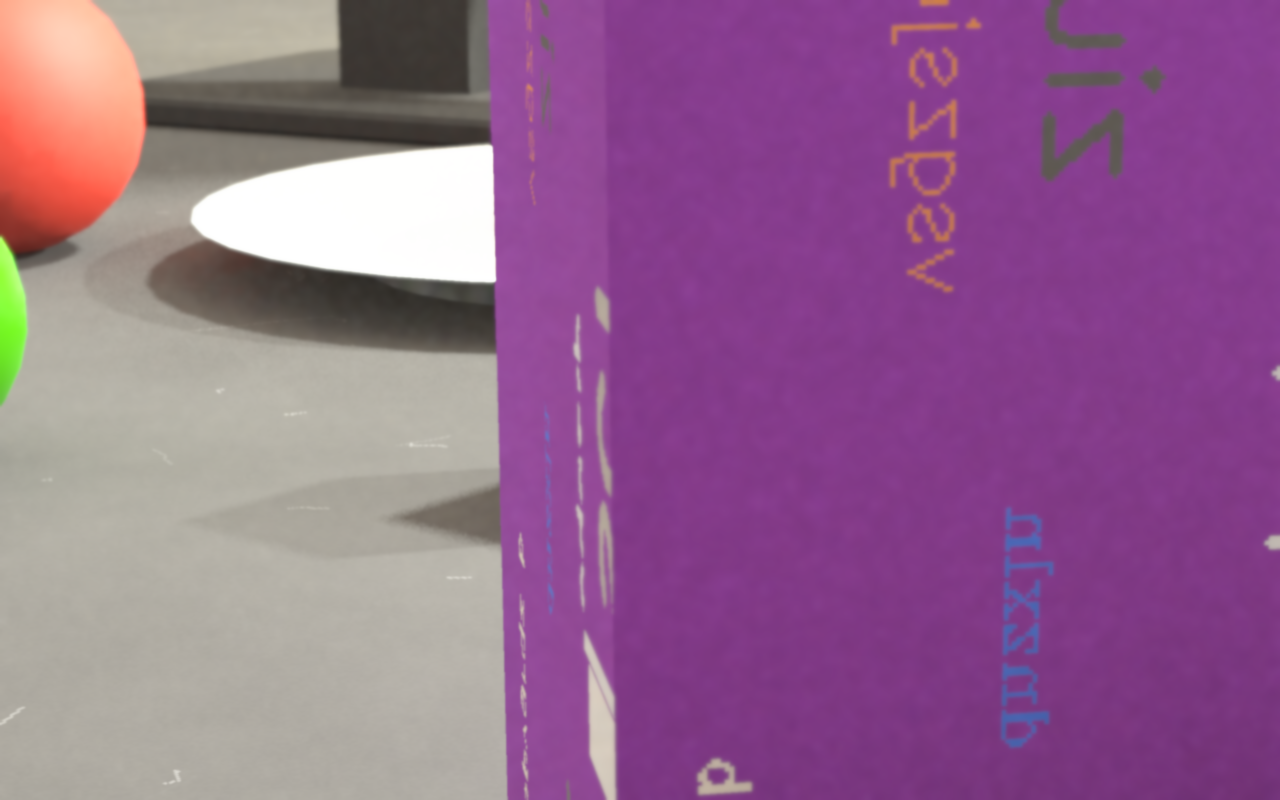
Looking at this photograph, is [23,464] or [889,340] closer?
[889,340]

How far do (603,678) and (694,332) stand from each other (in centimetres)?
3.3

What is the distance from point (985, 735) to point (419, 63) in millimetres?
726

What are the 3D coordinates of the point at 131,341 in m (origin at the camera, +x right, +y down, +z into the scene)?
(-0.112, -0.013, 0.591)

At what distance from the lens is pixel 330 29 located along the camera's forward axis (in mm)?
1254

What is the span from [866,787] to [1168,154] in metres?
0.060

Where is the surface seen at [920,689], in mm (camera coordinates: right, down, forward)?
(24, 25, 231)

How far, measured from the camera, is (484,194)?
0.736 m

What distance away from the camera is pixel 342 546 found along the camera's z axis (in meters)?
0.437

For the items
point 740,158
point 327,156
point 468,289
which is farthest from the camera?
point 327,156

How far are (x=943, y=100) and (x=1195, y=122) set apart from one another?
22 mm

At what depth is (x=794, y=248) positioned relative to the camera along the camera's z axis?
22.0cm

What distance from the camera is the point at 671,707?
22.8 cm

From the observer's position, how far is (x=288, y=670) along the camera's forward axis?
37.8 centimetres

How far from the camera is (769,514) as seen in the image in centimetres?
22.5

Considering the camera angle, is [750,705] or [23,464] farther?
[23,464]

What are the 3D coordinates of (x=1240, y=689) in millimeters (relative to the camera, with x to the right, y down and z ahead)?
(53, 26, 236)

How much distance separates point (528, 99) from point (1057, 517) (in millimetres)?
73

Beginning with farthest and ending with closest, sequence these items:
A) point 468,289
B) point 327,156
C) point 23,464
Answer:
point 327,156 > point 468,289 > point 23,464

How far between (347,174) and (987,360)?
1.721 feet

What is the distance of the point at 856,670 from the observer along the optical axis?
0.754 feet

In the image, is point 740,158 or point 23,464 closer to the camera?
point 740,158

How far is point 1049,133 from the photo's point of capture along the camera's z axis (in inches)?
8.72
